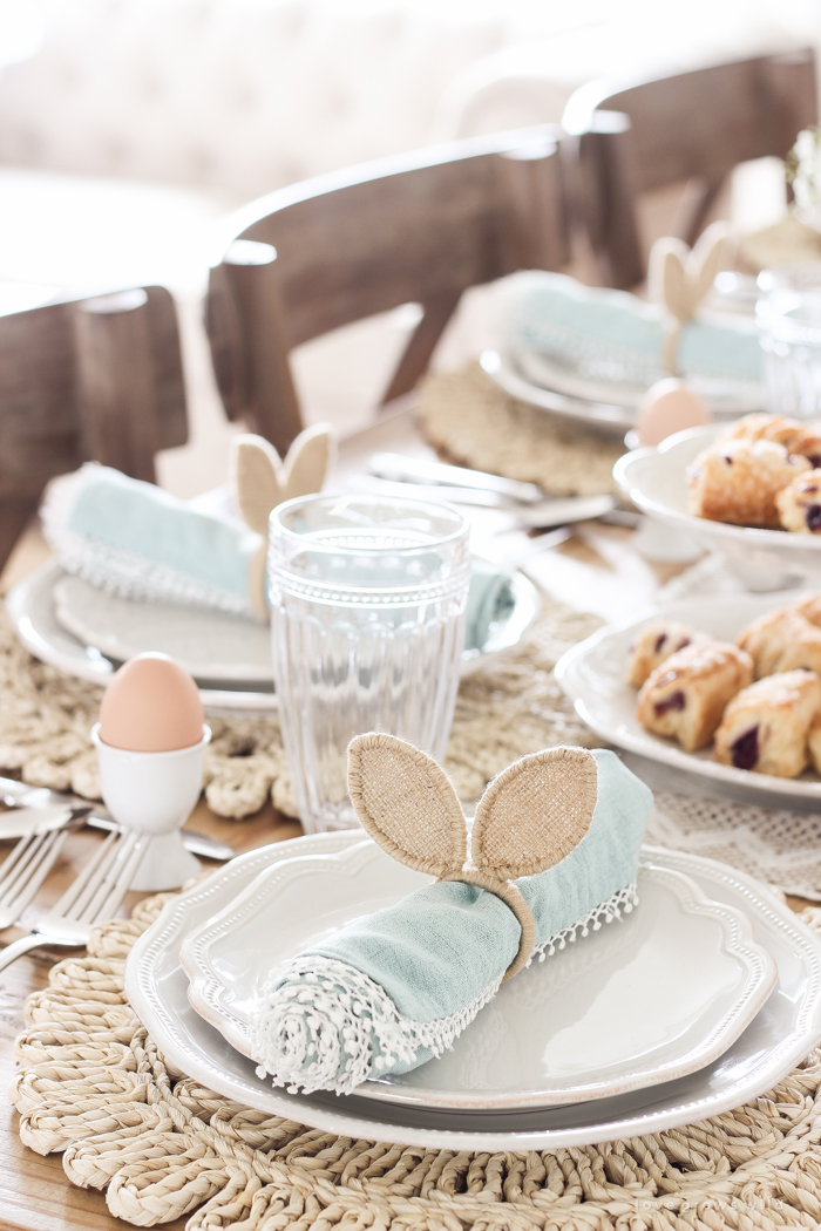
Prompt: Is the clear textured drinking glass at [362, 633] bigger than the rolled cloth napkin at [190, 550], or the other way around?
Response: the rolled cloth napkin

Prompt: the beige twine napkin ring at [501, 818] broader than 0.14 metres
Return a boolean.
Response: false

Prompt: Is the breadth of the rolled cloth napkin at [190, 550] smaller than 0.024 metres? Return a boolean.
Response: false

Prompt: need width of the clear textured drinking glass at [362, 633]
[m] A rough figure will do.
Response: around 0.08 metres

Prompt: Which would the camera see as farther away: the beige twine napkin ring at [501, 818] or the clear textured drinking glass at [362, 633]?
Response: the clear textured drinking glass

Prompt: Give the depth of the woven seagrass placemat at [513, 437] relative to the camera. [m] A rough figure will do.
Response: around 1.40 metres

